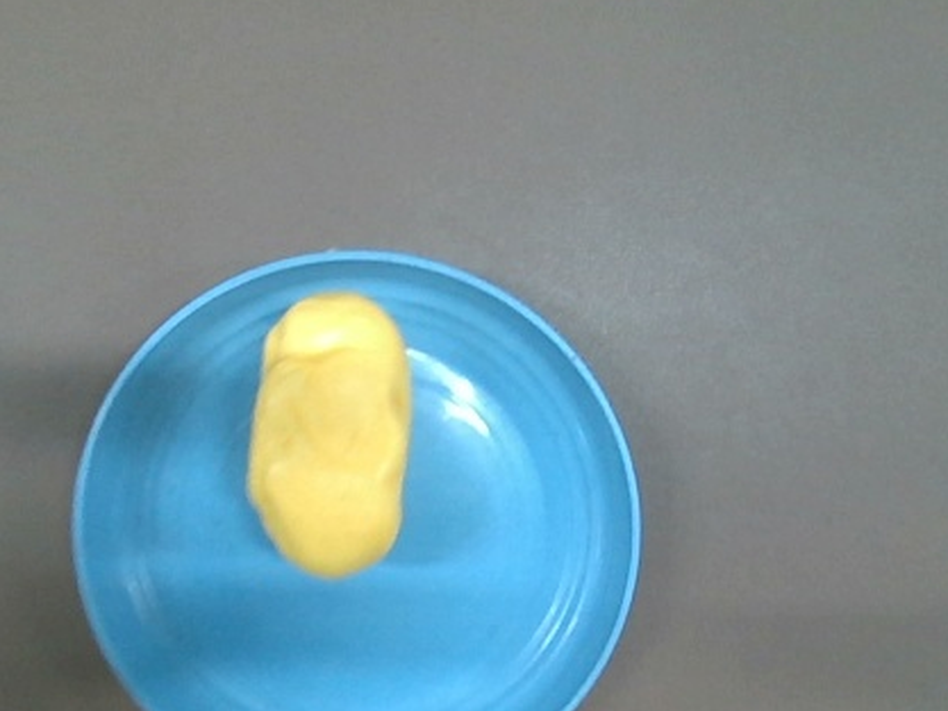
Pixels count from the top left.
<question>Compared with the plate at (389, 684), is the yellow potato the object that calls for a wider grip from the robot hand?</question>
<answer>no</answer>
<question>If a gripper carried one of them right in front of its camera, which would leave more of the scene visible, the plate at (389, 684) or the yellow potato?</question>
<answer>the yellow potato</answer>
